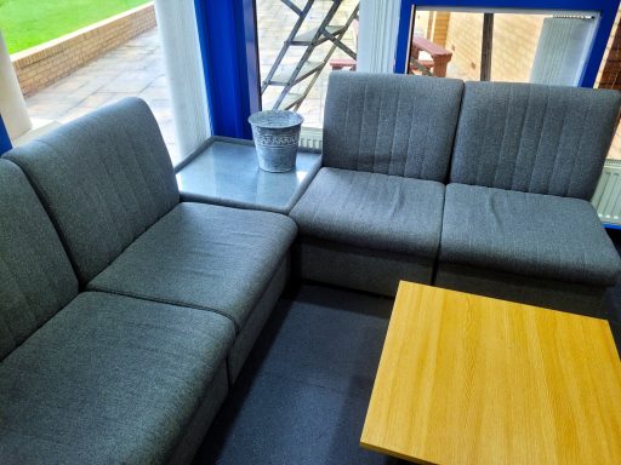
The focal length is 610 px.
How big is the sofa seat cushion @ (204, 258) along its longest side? 0.65m
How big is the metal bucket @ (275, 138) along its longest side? 0.24m
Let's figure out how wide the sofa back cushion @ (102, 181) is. 0.57m
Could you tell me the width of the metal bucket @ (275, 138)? 0.17m
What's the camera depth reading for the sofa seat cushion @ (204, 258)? 1.90m
